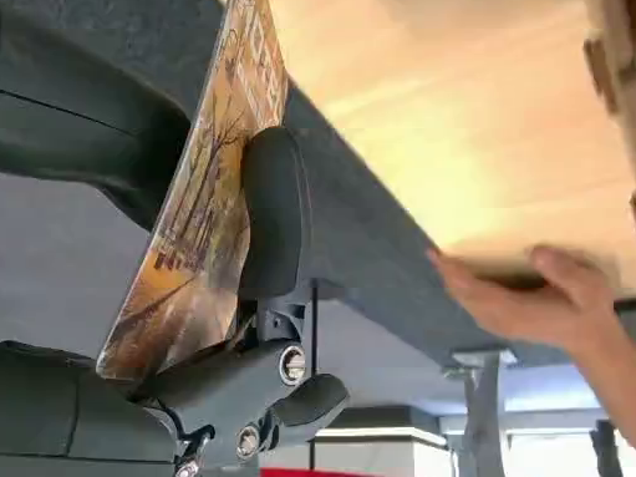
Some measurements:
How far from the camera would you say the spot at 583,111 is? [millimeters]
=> The spot at 583,111 sits about 296 millimeters away.
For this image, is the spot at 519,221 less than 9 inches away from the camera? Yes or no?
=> no
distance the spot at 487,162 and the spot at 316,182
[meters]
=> ~1.425 meters
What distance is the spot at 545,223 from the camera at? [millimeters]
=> Its depth is about 406 millimeters.
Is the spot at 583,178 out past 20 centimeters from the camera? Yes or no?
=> yes
